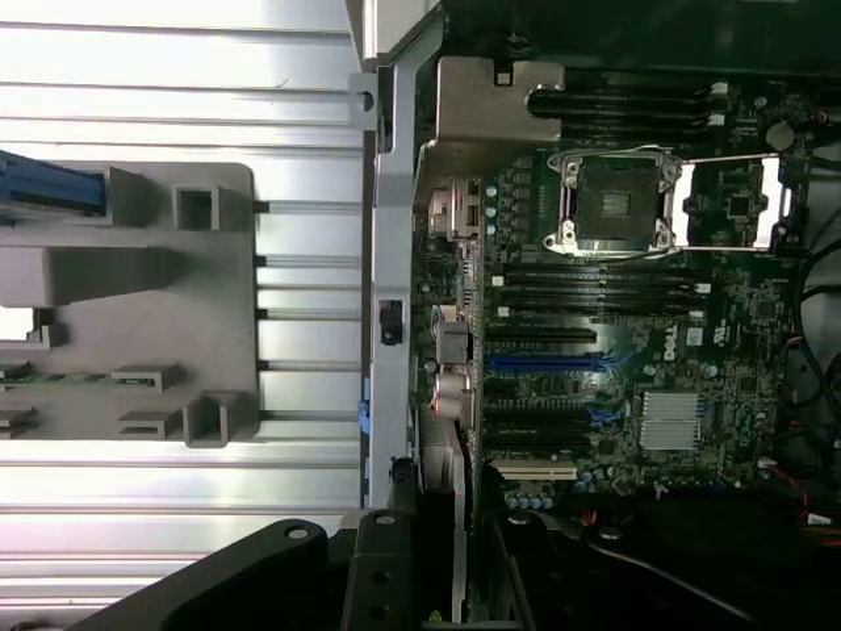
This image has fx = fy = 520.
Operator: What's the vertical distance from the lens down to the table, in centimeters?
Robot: 39.1
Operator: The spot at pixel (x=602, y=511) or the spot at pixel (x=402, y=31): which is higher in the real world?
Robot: spot at pixel (x=402, y=31)
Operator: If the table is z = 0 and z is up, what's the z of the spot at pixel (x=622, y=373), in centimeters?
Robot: 1.7
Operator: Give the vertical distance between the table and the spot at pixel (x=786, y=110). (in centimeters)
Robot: 1.6
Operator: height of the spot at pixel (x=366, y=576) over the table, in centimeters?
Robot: 31.4
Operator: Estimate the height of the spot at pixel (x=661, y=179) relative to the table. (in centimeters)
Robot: 2.0
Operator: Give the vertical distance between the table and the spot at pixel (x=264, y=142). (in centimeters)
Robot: 0.0
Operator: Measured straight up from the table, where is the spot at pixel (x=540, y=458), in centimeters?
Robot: 1.9
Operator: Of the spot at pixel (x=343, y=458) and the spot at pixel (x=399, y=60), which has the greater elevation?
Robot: spot at pixel (x=399, y=60)
